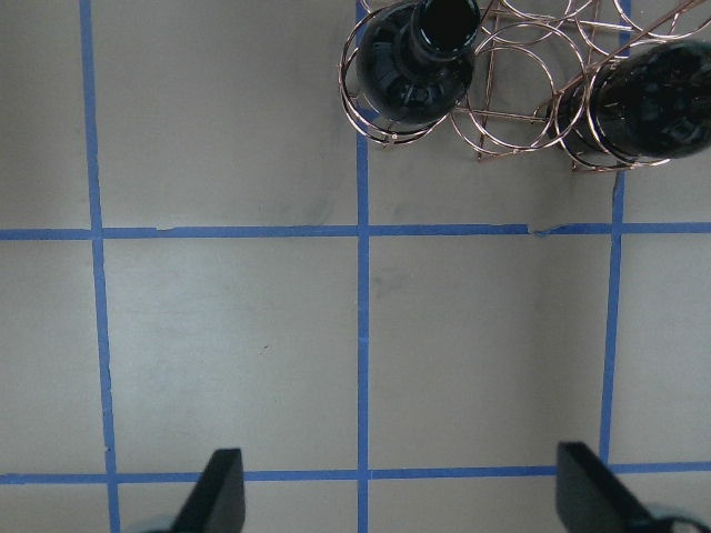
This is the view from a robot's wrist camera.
How far is the bottle near x=436, y=69 in front of your fingers, counting only the gripper's forward direction? Approximately 5 inches
I'm trying to aim at the bottle near x=436, y=69 — tell me the sideways and up/down shift. 1 inch right, 6 inches up
